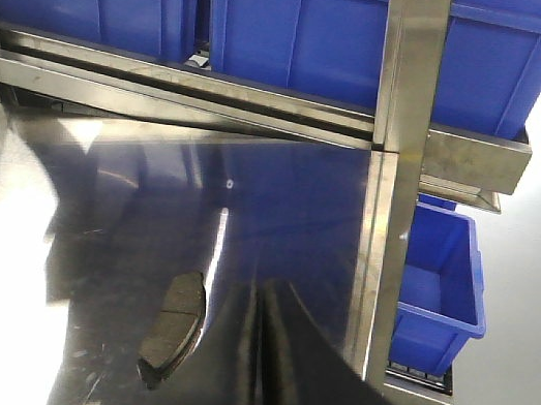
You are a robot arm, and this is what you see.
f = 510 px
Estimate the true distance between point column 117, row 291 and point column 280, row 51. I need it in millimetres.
around 420 millimetres
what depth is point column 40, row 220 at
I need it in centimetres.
around 53.6 centimetres
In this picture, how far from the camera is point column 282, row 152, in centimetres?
around 65.8 centimetres
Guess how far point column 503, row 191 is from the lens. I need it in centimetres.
around 69.2 centimetres
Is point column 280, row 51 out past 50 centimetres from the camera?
yes
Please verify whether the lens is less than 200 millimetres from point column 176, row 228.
no
